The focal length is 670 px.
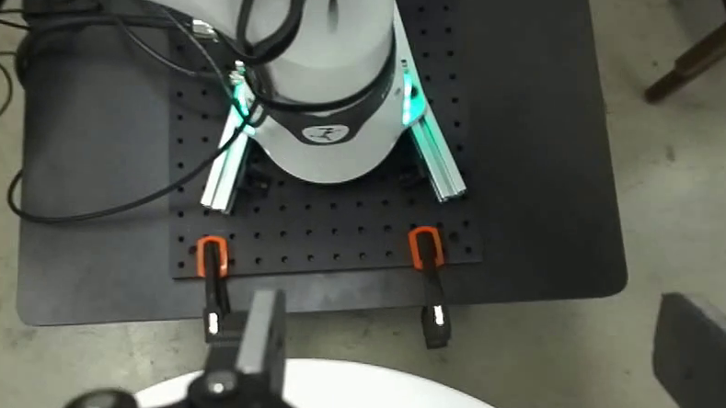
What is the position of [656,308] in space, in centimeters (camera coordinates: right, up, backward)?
(65.6, -23.5, -152.1)

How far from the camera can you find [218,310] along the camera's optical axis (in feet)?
2.101

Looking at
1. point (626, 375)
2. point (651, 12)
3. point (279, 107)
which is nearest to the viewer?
point (279, 107)

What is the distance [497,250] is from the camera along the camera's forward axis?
2.302 ft

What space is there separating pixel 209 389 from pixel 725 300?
165.9cm

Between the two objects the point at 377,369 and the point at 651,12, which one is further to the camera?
the point at 651,12

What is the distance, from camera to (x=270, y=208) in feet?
2.300

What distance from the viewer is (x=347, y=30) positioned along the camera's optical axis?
0.448 m

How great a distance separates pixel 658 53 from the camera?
169.9cm

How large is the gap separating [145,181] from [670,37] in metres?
1.457

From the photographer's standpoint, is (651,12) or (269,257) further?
(651,12)

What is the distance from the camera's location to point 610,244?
70.5 cm

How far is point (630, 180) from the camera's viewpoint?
1.608 metres

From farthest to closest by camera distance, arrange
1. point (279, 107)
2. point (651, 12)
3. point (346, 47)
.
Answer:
point (651, 12), point (279, 107), point (346, 47)

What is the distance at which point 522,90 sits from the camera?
2.447 feet

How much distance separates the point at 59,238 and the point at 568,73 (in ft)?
1.876

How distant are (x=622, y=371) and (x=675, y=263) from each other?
0.922 feet

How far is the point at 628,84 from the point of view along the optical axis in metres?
1.674

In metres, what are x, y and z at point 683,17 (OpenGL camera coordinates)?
(0.791, 0.461, -1.725)

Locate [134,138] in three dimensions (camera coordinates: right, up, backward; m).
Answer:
(-0.245, 0.070, -0.721)

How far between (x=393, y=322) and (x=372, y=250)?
85.9 centimetres

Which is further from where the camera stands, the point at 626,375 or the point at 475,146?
the point at 626,375

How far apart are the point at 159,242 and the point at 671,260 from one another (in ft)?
4.136
